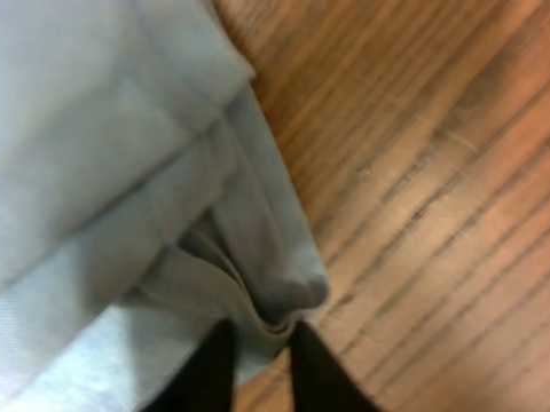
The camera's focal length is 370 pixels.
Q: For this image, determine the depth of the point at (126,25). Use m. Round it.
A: About 0.07 m from the camera.
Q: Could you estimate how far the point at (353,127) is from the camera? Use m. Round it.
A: About 0.09 m.
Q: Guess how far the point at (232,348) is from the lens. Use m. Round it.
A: Estimated at 0.09 m.
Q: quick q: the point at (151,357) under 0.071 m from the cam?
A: no
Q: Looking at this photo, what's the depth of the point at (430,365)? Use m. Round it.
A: That's 0.12 m.
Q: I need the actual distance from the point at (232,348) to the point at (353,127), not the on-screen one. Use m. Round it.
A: About 0.06 m, straight-line.
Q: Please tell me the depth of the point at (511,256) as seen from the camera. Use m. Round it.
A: Roughly 0.10 m from the viewpoint.
